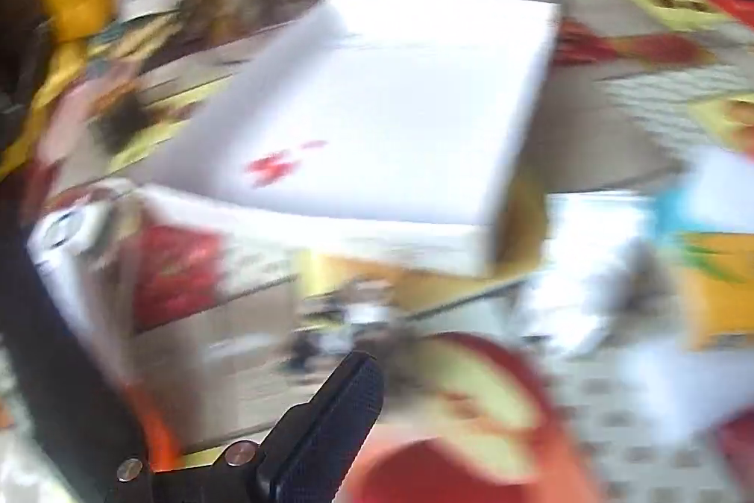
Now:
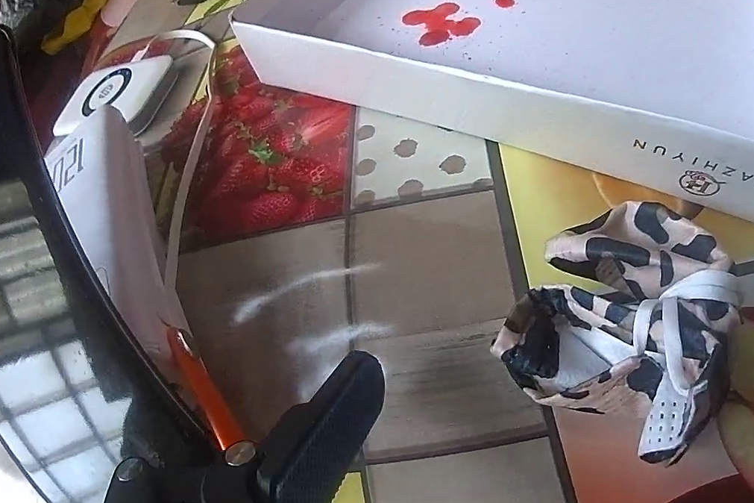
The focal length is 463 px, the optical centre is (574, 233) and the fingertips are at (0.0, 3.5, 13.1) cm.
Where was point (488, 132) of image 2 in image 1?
[292, 244]
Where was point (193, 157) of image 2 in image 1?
[132, 274]
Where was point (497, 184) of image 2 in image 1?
[300, 275]
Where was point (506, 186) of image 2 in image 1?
[307, 275]
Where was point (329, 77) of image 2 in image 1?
[201, 218]
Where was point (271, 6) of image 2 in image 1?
[166, 169]
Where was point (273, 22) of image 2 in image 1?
[166, 182]
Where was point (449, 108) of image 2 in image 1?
[267, 232]
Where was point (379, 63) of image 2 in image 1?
[226, 208]
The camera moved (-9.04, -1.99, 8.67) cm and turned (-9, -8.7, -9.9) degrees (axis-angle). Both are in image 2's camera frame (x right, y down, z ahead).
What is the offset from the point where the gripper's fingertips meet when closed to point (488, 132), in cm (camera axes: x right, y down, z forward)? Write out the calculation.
Same point in image 1: (292, 244)
Lens distortion: too large to triangulate
Estimated depth ~ 16.1 cm
Right of the camera = (x - centre x) * depth / focal length = (488 - 574) * 16.1 / 463 = -3.0 cm
Down from the camera = (y - centre y) * depth / focal length = (132 - 233) * 16.1 / 463 = -3.5 cm
Offset = (right, down, depth) - fingertips = (-3.0, -3.5, 16.1) - (0.0, 3.5, 13.1) = (-3.0, -7.0, 3.0) cm
Between the fingers? no
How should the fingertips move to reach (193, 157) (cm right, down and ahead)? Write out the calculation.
Same point in image 1: (132, 274)
Lens distortion: too large to triangulate
Estimated depth ~ 14.7 cm
Right of the camera ~ -16.5 cm
Down from the camera ~ -3.3 cm
Offset = (right, down, depth) - fingertips = (-16.5, -3.3, 14.7) - (0.0, 3.5, 13.1) = (-16.5, -6.8, 1.6) cm
Between the fingers? no
